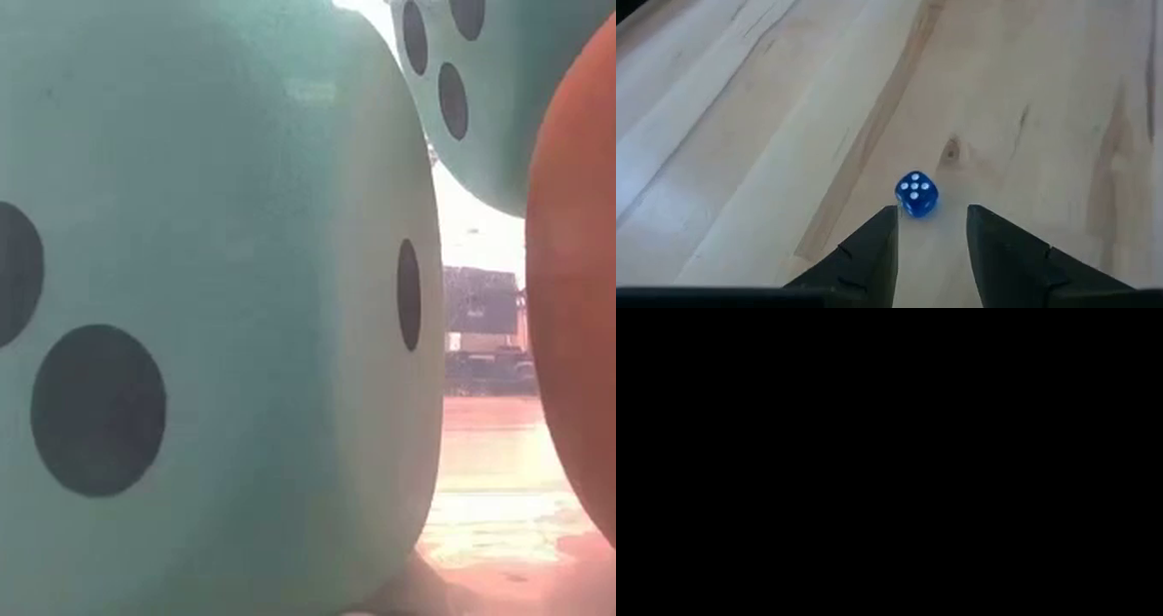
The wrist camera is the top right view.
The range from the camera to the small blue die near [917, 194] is 13.3 cm.
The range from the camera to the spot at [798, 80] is 20.0 cm.
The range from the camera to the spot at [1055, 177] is 14.2 cm.
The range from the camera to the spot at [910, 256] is 13.3 cm.
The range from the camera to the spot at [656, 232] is 15.7 cm.
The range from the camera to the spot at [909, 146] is 16.2 cm.
